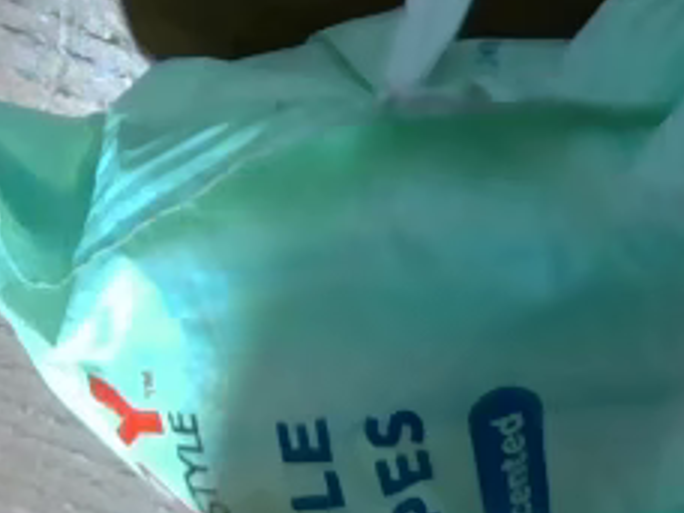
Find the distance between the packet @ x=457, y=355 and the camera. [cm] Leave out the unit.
7
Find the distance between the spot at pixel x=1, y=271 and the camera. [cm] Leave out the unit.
8
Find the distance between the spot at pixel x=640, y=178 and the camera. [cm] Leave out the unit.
7
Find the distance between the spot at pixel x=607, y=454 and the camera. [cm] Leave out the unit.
7
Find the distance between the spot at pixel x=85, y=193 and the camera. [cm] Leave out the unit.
8
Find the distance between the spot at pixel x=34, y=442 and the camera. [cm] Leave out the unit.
13
